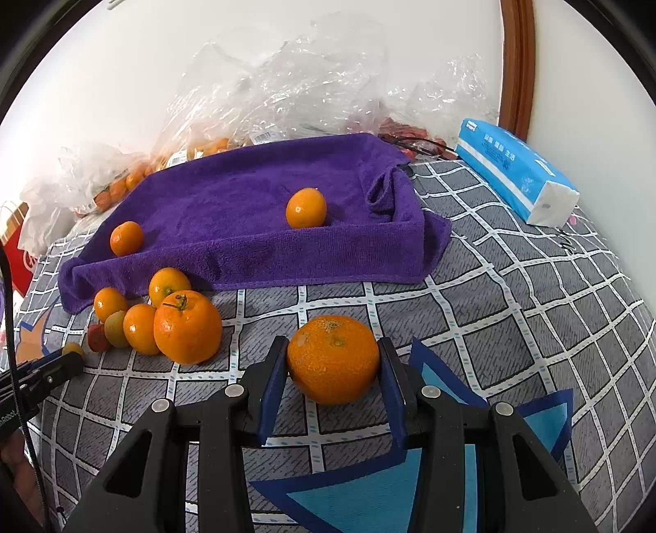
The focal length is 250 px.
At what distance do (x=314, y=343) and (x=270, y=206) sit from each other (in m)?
0.173

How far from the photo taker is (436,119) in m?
0.324

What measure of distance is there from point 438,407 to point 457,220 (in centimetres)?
18.7

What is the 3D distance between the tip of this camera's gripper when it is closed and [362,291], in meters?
0.044

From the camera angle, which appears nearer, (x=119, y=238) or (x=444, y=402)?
(x=444, y=402)

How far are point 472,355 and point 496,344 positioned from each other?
0.057ft

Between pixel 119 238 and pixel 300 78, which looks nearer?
pixel 119 238

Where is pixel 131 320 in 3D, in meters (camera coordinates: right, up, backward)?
(-0.129, -0.026, -0.123)

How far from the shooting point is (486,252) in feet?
0.543

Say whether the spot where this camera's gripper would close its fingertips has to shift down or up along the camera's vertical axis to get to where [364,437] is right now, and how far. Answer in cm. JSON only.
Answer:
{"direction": "down", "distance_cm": 3.6}

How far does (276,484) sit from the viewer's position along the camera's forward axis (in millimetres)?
82

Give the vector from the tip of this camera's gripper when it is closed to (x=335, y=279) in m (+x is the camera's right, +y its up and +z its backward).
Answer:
(0.001, 0.037, -0.031)

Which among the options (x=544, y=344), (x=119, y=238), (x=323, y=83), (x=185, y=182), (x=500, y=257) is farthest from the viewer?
(x=185, y=182)

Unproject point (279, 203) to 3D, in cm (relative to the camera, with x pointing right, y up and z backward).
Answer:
(-5.2, 7.3, -23.4)

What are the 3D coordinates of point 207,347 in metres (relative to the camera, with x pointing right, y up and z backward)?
(-0.067, -0.037, -0.121)

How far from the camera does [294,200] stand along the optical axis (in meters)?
0.186

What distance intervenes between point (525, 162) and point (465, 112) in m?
0.221

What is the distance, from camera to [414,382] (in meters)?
0.078

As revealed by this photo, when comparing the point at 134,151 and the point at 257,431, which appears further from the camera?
the point at 134,151

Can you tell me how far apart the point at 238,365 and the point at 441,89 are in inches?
17.94

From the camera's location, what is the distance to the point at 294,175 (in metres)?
0.277

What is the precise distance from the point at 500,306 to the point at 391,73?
17.28 inches

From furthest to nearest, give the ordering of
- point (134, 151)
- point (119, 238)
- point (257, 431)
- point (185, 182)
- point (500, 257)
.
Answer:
point (134, 151)
point (185, 182)
point (119, 238)
point (500, 257)
point (257, 431)

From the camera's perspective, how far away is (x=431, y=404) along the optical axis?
66 millimetres

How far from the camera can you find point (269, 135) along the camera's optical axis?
306 millimetres

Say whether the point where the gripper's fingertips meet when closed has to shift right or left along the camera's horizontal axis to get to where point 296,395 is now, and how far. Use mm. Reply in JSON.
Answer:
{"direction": "left", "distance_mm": 19}

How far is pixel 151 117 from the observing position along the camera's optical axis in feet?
1.098
